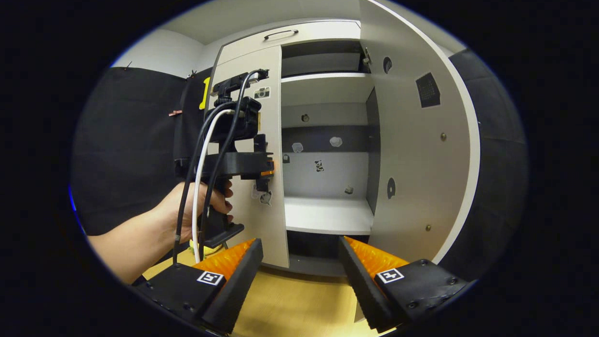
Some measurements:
<question>From where the camera is, is the surface at (330, 90) the more distant one compared to the surface at (333, 144)?
a: Yes
b: No</question>
<answer>b</answer>
<question>Could you estimate how far the surface at (317, 271) is from the camera?
a: 250 cm
b: 40 cm
c: 136 cm
d: 73 cm</question>
<answer>b</answer>
<question>Distance from the surface at (267, 141) to the surface at (231, 72)?
a: 30 cm
b: 43 cm</question>
<answer>a</answer>
<question>The surface at (369, 149) or the surface at (267, 141), farther from camera?
a: the surface at (267, 141)
b: the surface at (369, 149)</question>
<answer>b</answer>
